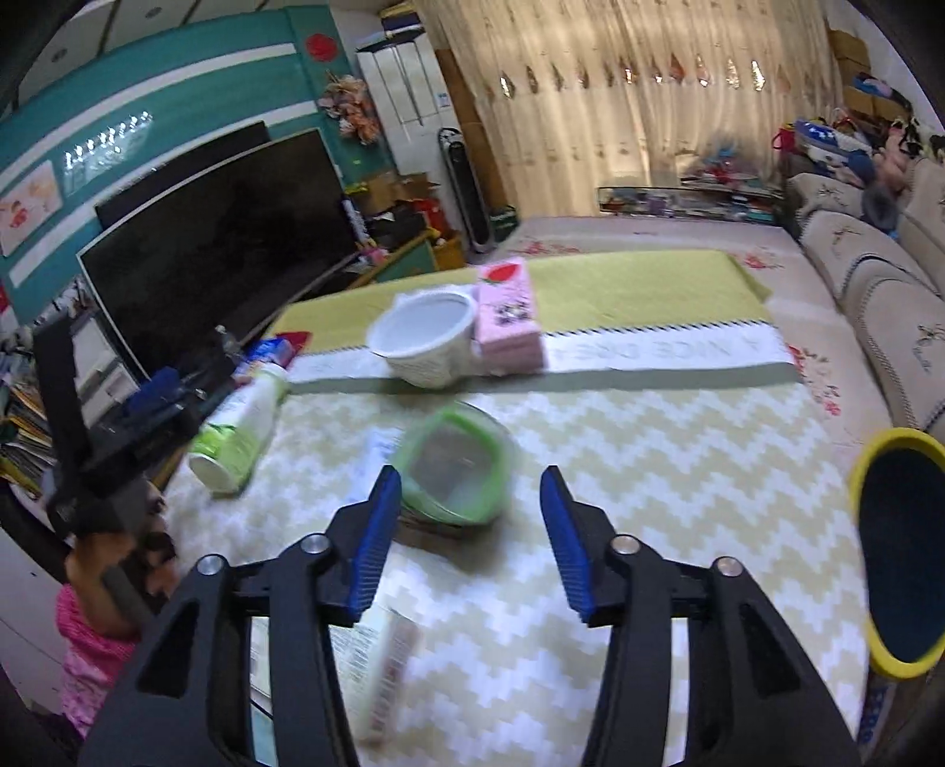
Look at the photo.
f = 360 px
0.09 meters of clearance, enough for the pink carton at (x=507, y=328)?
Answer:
yes
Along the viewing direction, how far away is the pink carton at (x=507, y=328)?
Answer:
27.3 centimeters
